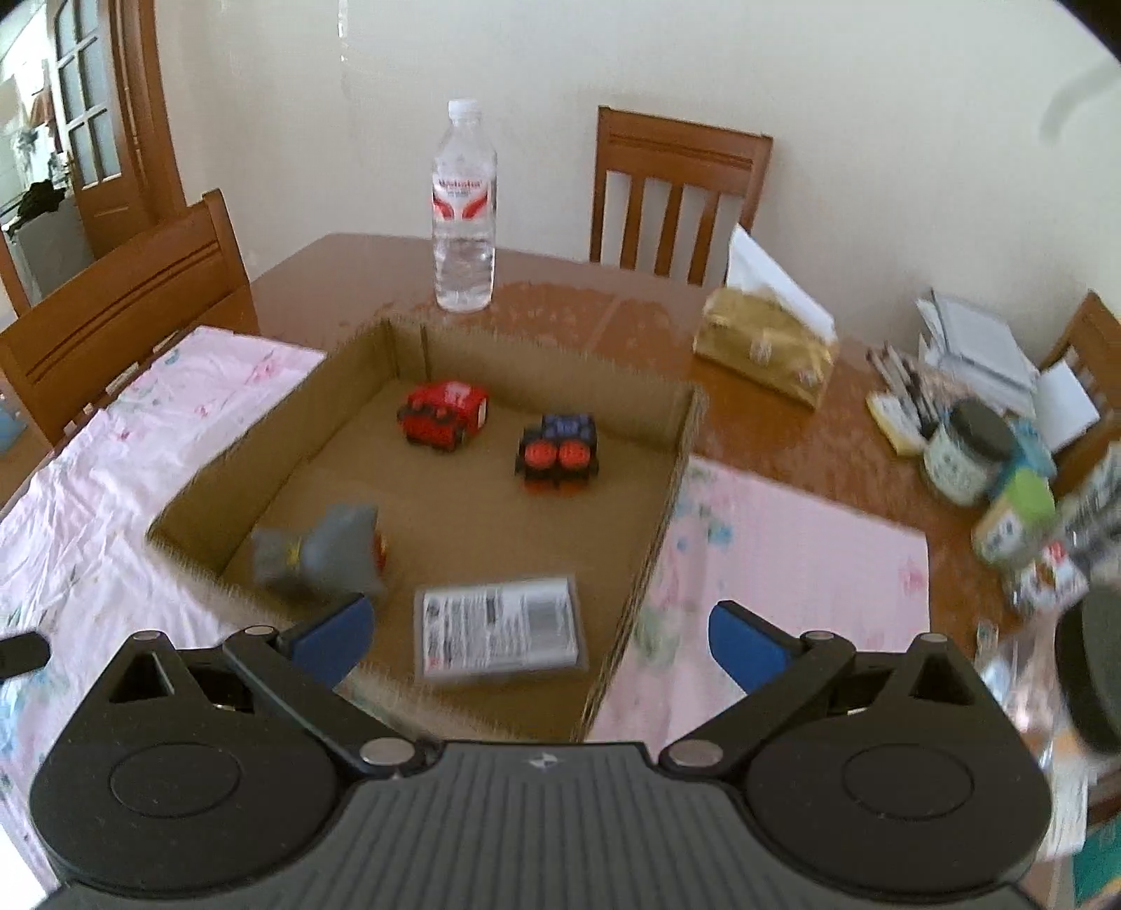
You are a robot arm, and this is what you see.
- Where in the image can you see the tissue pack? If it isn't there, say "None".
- (x=766, y=343)
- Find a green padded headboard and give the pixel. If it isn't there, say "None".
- None
